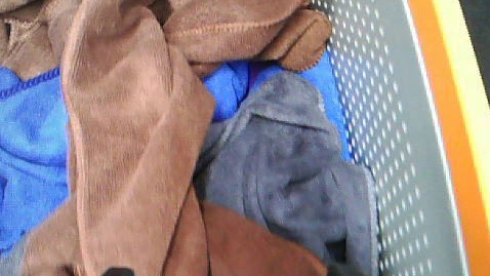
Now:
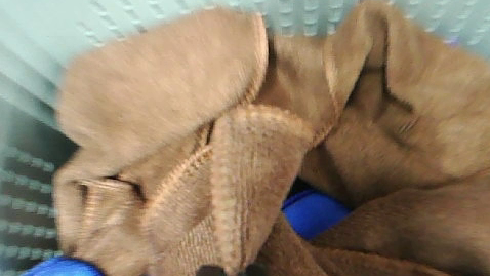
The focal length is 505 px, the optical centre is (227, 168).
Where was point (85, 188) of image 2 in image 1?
[8, 24]
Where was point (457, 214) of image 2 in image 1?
[228, 1]
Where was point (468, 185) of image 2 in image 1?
out of view
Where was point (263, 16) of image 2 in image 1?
out of view
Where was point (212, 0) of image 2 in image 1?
out of view
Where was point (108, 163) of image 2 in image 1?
out of view
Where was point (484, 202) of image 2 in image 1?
out of view
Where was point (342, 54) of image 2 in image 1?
out of view
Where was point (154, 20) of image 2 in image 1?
out of view
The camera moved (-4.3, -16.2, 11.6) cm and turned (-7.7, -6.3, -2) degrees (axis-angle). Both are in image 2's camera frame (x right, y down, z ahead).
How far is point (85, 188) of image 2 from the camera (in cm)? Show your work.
In image 1: (8, 24)
Lens distortion: small
Corrected for the turn = (8, 24) rotated by (7.7, 6.3, 2) degrees = (69, -52)
Shift in y = -52 - 188 = -240 px
Pixels from centre = -52 - 168 = -220 px
Depth = (focal length · move down - pixels from centre · move ahead) / shift = (505 · (-16.2) - (-220) · 11.6) / (-240) = (-8181 - (-2552)) / (-240) = -5629 / (-240) = 23.5 cm
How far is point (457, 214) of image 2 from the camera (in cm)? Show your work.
In image 1: (228, 1)
Lens distortion: small
Corrected for the turn = (228, 1) rotated by (7.7, 6.3, 2) degrees = (293, -79)
Shift in y = -79 - 214 = -293 px
Pixels from centre = -79 - 168 = -247 px
Depth = (focal length · move down - pixels from centre · move ahead) / shift = (505 · (-16.2) - (-247) · 11.6) / (-293) = (-8181 - (-2865.2)) / (-293) = -5315.8 / (-293) = 18.1 cm
